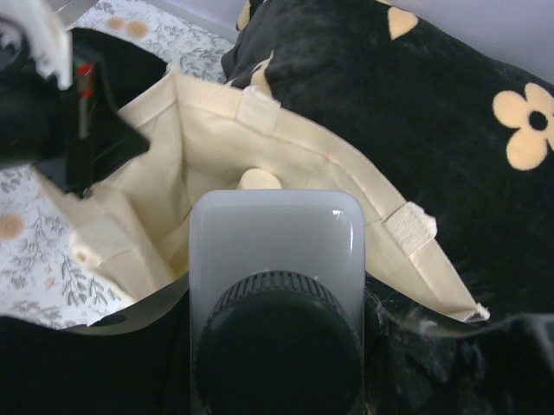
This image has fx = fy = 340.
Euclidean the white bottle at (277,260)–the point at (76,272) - 51.2 cm
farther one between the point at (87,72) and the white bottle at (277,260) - the point at (87,72)
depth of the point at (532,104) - 37.7 cm
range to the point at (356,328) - 9.1 cm
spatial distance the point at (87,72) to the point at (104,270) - 13.1 cm
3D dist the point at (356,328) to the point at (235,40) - 67.0 cm
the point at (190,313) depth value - 8.9 cm
